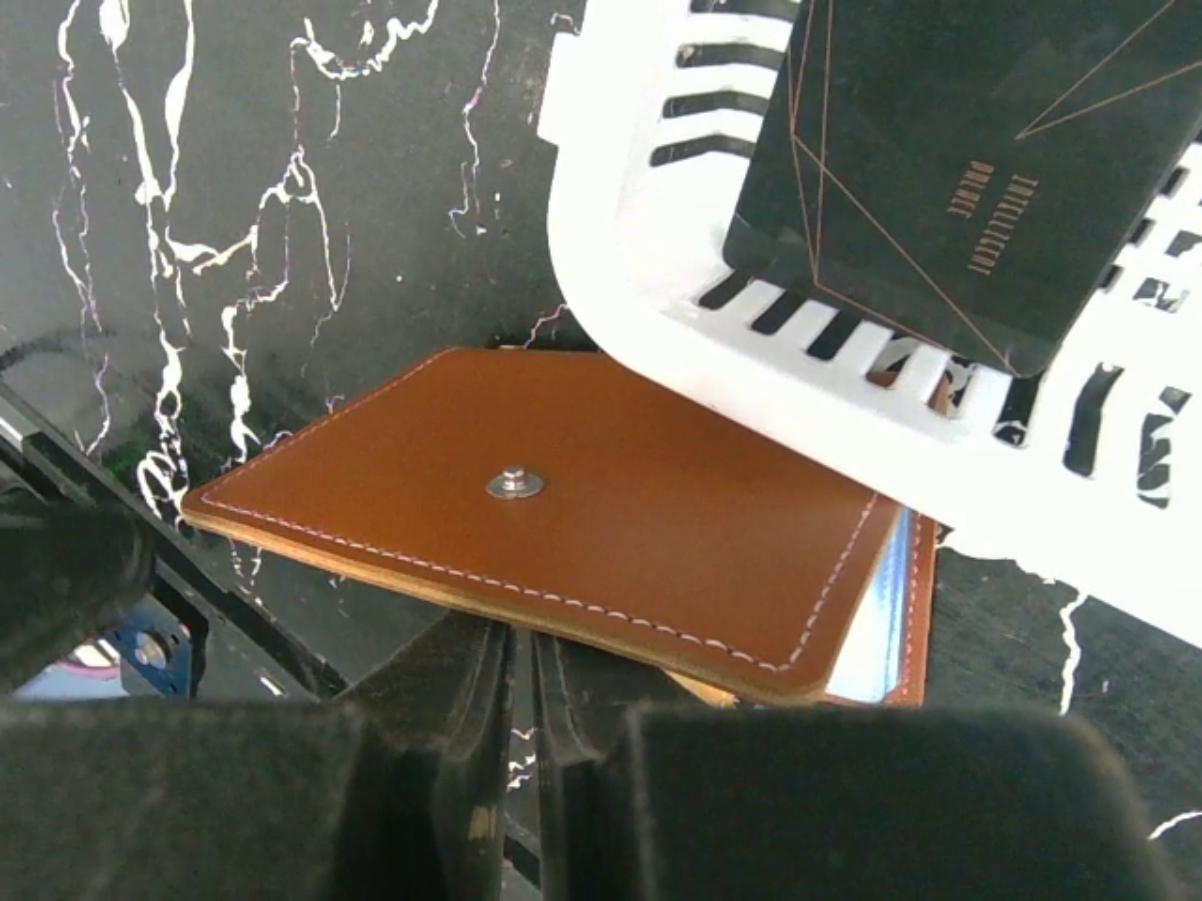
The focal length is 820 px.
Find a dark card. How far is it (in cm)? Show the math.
Pixel: (979, 126)
Opposite edges: (789, 51), (1154, 192)
Span in pixels = √((1154 - 789)² + (192 - 51)²) = 391 px
Physical span ≈ 5.4 cm
Distance = focal length · physical span / span in pixels = 820 · 5.4 / 391 = 11.3 cm
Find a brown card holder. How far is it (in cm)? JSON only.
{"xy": [686, 552], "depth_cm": 10.8}
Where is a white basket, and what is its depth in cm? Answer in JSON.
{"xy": [1101, 534], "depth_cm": 10.1}
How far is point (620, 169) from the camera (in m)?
0.117
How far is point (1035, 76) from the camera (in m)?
0.109
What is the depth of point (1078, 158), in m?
0.111
